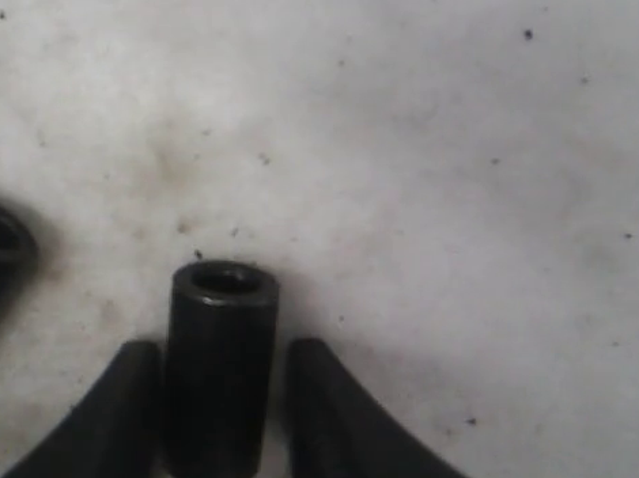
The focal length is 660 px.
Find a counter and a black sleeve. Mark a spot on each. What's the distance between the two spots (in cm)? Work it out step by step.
Counter: pixel (401, 112), depth ~ 11.2 cm
Black sleeve: pixel (222, 376), depth ~ 10.4 cm
Difference in the image plane ~ 5.2 cm
Depth difference = 11.2 - 10.4 = 0.8 cm
Total distance = sqrt(difference in the image plane**2 + depth difference**2) = sqrt(5.2**2 + 0.8**2) = 5.3 cm
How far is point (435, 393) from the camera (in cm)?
12.3
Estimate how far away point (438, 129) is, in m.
0.11
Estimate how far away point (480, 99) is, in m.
0.11
